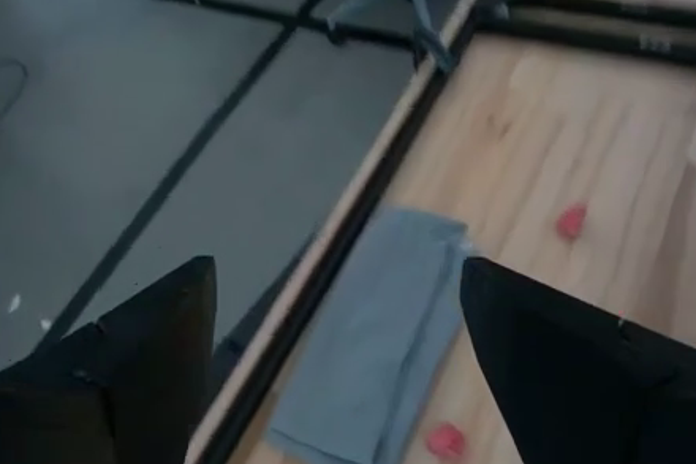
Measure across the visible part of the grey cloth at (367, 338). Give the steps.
Actual size ≈ 11.6 cm
Opposite edges: (317, 317), (435, 368)
Size in pixels = √((435 − 317)² + (368 − 317)²) = 129 px
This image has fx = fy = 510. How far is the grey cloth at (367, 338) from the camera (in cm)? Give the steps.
Depth = focal length × actual size ÷ size in pixels = 510 × 11.6 ÷ 129 = 45.9 cm
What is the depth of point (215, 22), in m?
2.299
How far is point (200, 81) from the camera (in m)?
2.101
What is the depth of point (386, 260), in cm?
50.0
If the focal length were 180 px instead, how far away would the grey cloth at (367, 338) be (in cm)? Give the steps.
Depth = focal length × actual size ÷ size in pixels = 180 × 11.6 ÷ 129 = 16.2 cm
